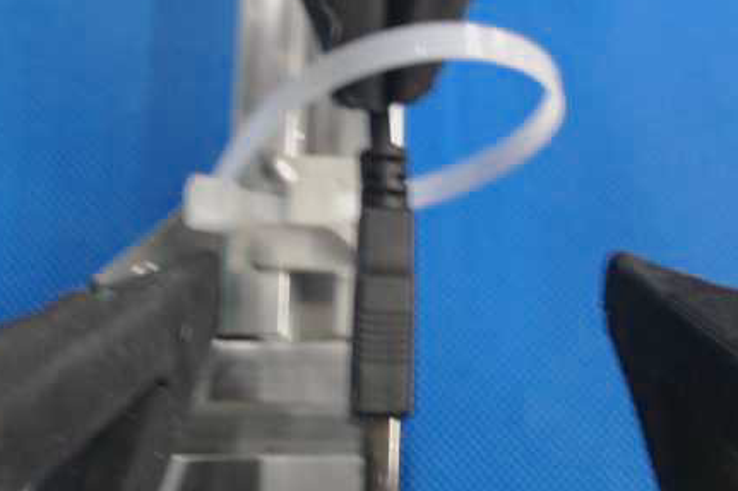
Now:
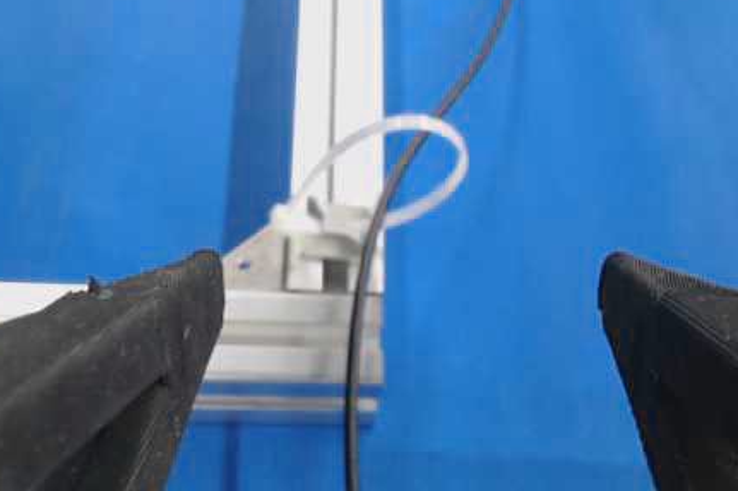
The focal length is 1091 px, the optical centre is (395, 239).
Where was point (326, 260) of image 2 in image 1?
[295, 273]
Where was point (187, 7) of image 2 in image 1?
out of view
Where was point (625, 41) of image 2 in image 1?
out of view
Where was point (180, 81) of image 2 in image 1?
out of view
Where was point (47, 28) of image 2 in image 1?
out of view
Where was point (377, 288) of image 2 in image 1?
hidden
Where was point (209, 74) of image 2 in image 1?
out of view
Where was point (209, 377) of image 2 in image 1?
out of view
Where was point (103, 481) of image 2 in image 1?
on the gripper
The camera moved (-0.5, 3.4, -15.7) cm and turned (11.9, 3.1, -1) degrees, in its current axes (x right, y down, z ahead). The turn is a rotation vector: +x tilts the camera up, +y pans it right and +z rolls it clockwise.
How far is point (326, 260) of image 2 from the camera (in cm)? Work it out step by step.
In image 1: (295, 273)
Lens distortion: small
Corrected for the turn = (295, 273) rotated by (-11.9, -3.1, 1) degrees = (229, 503)
Disparity in y = 503 - 260 = 243 px
Pixels from centre = 503 - 239 = 264 px
Depth = (focal length * move down - pixels from centre * move ahead) / disparity = (1091 * 3.4 - 264 * (-15.7)) / 243 = (3709.4 - (-4144.8)) / 243 = 7854.2 / 243 = 32.3 cm
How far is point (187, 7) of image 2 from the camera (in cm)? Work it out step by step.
In image 1: out of view, so can't triangulate
Estimated depth ~ 42.1 cm
